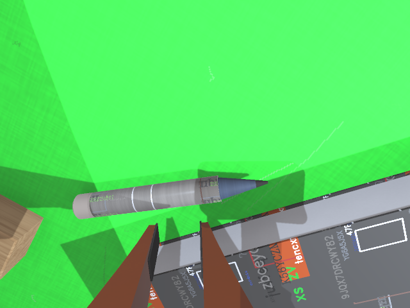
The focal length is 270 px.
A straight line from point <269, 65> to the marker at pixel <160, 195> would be 7 centimeters long.
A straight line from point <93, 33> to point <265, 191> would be 10 centimeters long.
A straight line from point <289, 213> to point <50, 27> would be 13 centimeters long.
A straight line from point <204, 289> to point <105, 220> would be 8 centimeters long.
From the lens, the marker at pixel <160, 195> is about 12 centimeters away.
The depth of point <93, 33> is 11 centimeters.
